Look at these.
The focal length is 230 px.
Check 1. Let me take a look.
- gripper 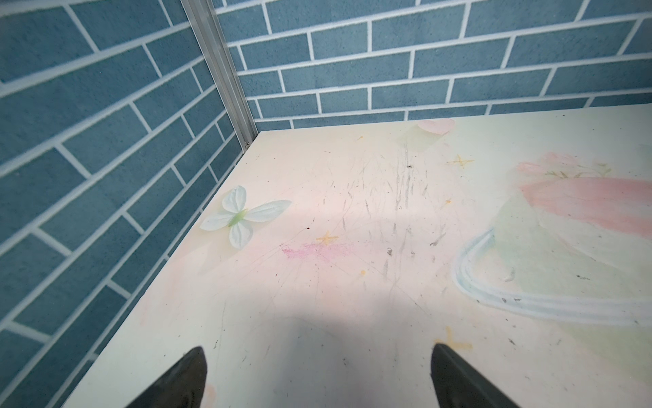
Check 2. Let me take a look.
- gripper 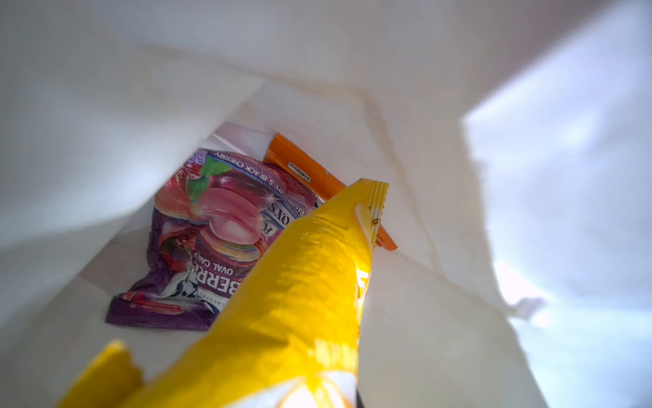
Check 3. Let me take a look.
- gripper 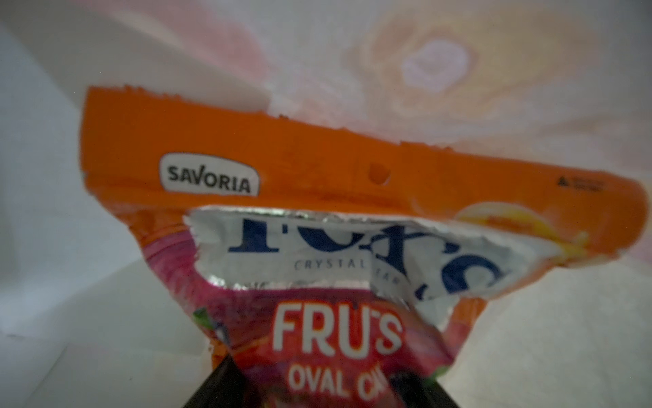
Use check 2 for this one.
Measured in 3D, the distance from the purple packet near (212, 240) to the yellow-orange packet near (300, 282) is 15.4 cm.
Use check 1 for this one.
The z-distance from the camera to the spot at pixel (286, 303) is 20.1 cm.
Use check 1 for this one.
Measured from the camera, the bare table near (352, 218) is 25.1 cm away.
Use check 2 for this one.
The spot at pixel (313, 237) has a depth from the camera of 8.4 cm.
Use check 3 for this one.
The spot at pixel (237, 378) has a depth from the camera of 7.8 cm.
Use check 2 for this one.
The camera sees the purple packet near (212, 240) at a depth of 19.8 cm.
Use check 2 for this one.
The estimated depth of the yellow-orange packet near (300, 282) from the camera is 7.0 cm.
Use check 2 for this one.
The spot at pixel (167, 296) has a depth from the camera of 18.9 cm.
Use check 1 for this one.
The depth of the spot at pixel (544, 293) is 16.8 cm.
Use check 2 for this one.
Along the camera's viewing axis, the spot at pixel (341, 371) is 6.7 cm out.
